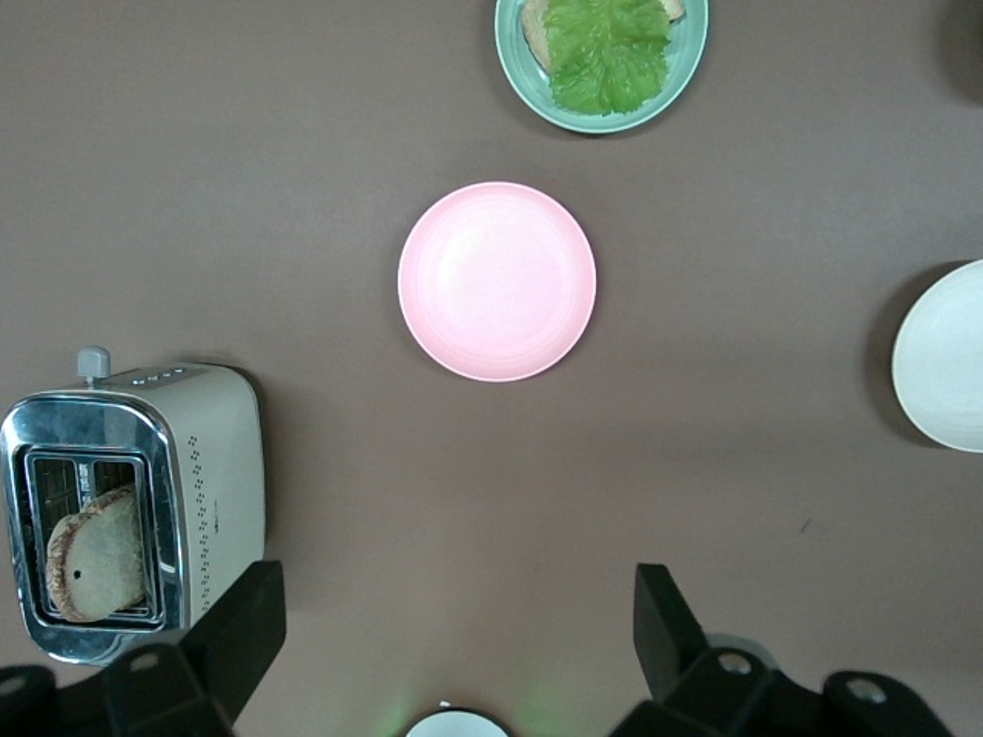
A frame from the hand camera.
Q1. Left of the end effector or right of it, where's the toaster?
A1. left

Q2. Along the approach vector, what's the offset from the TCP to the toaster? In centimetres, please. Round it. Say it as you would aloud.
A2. thirty-three centimetres

